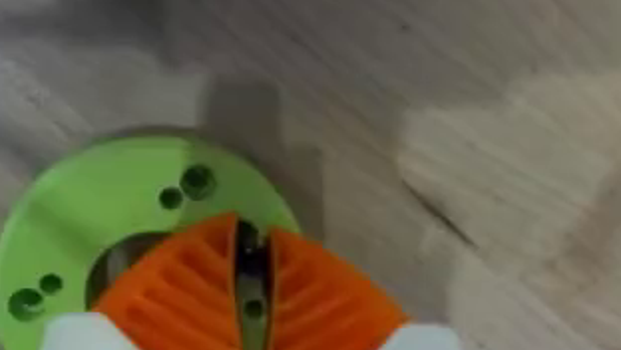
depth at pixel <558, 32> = 0.224 meters
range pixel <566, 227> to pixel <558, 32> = 0.059 meters
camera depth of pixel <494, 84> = 0.224 meters
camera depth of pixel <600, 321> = 0.241 meters
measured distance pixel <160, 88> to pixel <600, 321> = 0.157 meters
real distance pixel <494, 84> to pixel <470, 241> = 0.048 meters
